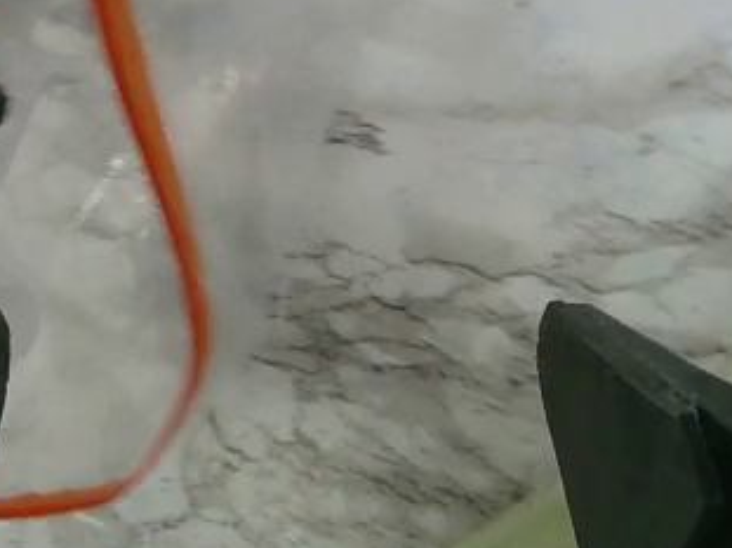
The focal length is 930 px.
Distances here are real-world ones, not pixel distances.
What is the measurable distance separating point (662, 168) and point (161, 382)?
0.227 metres

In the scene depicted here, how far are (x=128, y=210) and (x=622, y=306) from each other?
0.706ft

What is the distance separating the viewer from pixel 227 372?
0.400 m

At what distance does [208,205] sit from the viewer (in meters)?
0.403

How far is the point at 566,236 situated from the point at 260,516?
0.562ft

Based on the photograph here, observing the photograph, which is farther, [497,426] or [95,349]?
[95,349]

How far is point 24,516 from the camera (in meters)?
0.423

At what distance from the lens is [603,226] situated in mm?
363

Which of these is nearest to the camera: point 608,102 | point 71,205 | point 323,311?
point 608,102

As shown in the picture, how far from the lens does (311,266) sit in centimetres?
39.1

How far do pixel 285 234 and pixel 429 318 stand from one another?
0.071 m

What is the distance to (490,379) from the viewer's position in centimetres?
37.3

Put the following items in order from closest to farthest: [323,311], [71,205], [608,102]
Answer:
[608,102] < [323,311] < [71,205]

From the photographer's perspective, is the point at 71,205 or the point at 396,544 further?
the point at 71,205

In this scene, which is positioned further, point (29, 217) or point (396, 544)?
point (29, 217)

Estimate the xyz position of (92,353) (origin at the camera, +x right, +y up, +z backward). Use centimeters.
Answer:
(-12.3, -3.6, -41.6)

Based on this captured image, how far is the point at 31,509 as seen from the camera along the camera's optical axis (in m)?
0.421

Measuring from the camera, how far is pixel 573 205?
36.6 centimetres

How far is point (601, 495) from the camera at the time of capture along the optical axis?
0.402 ft

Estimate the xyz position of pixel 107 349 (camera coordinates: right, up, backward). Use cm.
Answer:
(-11.6, -3.4, -41.4)

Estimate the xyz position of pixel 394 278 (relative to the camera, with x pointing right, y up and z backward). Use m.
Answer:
(0.011, -0.001, -0.383)

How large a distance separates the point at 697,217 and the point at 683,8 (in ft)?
0.266

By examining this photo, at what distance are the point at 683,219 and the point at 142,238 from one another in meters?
0.227
